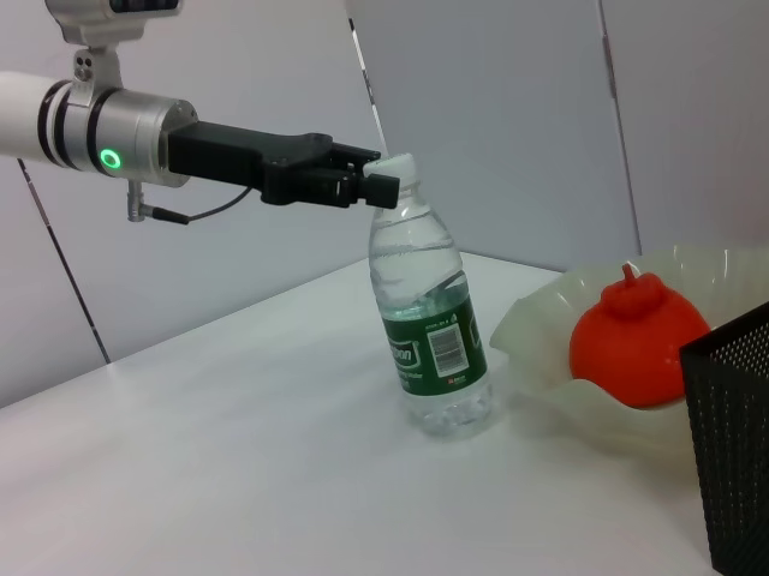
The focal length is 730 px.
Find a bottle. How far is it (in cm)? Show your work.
Pixel: (415, 261)
Endpoints: (387, 160), (458, 430)
Size in pixels = √((458 − 387)² + (430 − 160)²) = 279 px
Real size ≈ 18.4 cm
Distance = focal length × real size / size in pixels = 730 × 18.4 / 279 = 48.1 cm
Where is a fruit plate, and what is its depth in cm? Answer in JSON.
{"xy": [725, 282], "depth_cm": 51.0}
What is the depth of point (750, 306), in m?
0.492
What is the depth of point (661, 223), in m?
0.582
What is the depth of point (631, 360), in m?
0.437
